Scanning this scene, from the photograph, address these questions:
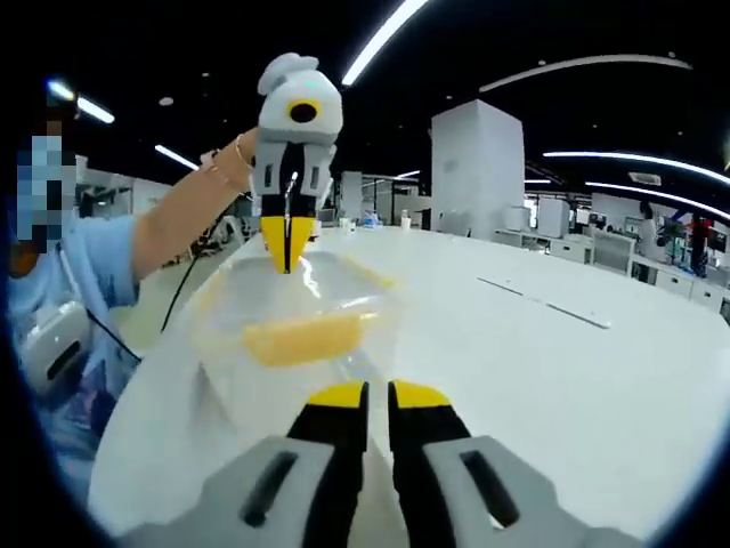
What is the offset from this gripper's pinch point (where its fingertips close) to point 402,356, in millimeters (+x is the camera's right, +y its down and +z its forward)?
(12, 20, 90)

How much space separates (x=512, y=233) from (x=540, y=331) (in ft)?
8.462

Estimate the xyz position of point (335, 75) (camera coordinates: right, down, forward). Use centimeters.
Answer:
(-54.1, -259.2, 226.7)

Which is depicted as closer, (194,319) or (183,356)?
(183,356)

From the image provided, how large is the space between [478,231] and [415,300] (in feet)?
9.339

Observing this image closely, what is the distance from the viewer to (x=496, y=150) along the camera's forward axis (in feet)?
8.834

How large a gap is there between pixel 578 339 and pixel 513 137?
12.627 feet

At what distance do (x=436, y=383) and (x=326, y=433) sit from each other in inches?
5.35

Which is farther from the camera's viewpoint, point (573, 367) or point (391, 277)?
point (391, 277)

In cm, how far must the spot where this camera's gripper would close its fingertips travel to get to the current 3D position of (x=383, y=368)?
7.7

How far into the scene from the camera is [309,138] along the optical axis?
7.49 inches

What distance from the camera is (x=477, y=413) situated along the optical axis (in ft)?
0.457

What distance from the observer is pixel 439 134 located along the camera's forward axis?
10.822 feet

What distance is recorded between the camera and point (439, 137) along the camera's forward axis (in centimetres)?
332.4

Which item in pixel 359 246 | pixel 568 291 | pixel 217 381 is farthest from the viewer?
pixel 359 246

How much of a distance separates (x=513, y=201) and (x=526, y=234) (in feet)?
3.443

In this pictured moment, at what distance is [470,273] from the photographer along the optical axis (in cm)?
52.6

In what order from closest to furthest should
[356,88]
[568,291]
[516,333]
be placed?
[516,333] < [568,291] < [356,88]

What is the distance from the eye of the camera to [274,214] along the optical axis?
0.186 m

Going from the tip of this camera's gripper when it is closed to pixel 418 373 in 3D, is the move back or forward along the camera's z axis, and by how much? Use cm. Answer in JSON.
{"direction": "forward", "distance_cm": 6.4}

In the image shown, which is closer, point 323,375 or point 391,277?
point 323,375

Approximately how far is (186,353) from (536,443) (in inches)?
12.71

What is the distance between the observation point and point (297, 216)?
0.640 ft

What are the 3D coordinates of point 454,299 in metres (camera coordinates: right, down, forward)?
(0.120, 0.036, 0.363)

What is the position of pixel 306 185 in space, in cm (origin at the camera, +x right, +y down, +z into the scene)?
(-6.5, -8.2, 20.0)

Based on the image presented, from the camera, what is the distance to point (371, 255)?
729 mm

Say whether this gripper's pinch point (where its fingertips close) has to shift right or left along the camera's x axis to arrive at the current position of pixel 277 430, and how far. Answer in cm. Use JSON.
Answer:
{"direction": "left", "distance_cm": 7.7}
